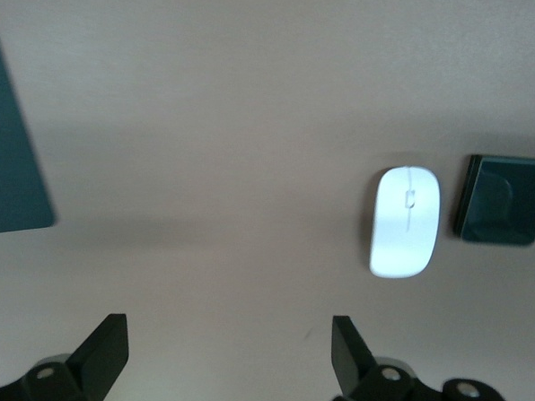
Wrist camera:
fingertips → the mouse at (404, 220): 218 mm
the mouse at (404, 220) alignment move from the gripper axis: 149 mm to the right and 33 mm up
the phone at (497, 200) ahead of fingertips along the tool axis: 161 mm
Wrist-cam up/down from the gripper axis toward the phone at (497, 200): up
